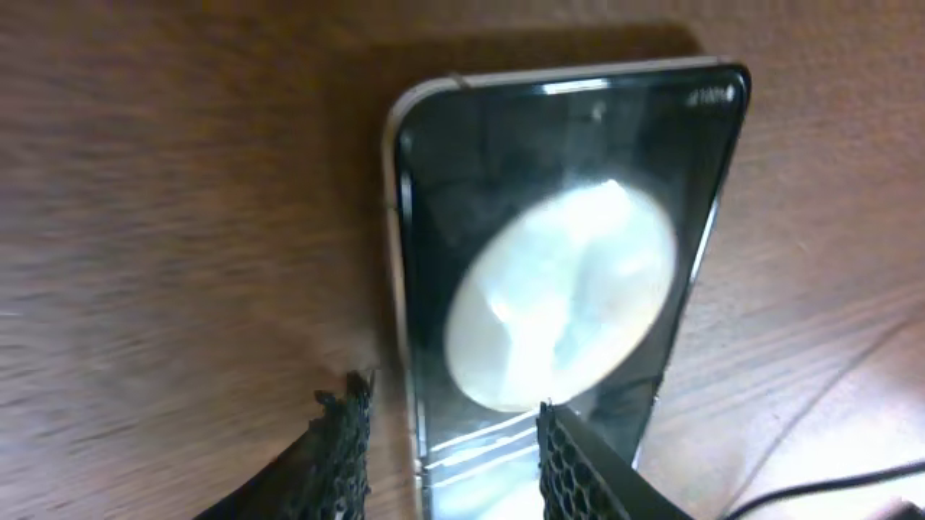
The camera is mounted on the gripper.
Which way should you move, and how far in each direction, so you point directly at the phone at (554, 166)?
To face the phone head-on, the hand should translate 1.6 cm to the right and 5.2 cm up.
